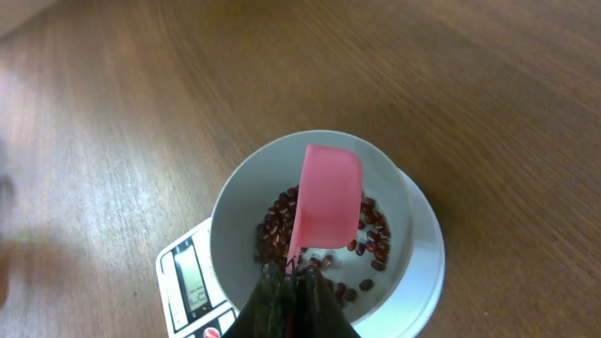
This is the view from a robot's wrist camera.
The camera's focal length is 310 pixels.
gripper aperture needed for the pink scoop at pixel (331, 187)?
0.023 meters.
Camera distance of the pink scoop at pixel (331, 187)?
0.110 meters.
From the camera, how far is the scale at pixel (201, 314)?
0.234 meters.
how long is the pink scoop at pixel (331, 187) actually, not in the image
0.038 meters.
